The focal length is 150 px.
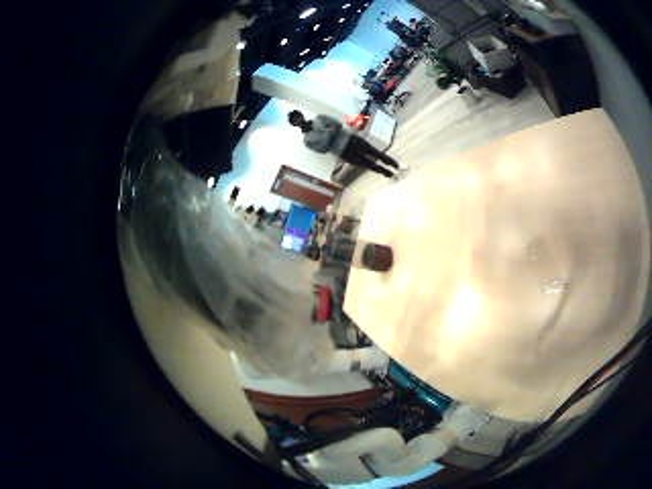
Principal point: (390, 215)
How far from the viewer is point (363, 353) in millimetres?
483

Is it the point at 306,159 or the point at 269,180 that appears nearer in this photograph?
the point at 269,180

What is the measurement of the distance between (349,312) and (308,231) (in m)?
1.538

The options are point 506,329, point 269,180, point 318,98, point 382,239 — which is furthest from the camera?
point 269,180

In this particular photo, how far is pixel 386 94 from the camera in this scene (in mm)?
3711

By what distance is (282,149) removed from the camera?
348.1 centimetres

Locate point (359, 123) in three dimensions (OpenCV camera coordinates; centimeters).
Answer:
(-63.2, -183.9, 272.3)

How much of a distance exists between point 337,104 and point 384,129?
139.9cm

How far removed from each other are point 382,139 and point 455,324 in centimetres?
288.8

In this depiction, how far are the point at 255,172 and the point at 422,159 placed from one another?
4.080m

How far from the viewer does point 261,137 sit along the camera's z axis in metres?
3.106

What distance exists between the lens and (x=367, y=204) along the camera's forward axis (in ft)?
3.247

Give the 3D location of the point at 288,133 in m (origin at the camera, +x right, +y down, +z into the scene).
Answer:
(-3.014, -2.403, 3.583)

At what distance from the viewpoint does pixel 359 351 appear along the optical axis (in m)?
0.491

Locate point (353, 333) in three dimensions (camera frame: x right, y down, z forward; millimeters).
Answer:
(-547, 1698, 1827)

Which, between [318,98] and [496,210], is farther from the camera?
[318,98]

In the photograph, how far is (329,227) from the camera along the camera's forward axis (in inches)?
60.31

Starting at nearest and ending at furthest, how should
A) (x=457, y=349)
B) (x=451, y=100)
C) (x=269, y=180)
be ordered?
1. (x=457, y=349)
2. (x=451, y=100)
3. (x=269, y=180)

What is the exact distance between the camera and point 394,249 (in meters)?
0.631

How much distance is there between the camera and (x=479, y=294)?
31.1 cm

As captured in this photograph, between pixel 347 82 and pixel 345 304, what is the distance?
524.9 centimetres

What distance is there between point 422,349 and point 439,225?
398 mm

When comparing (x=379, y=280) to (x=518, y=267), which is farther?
(x=379, y=280)
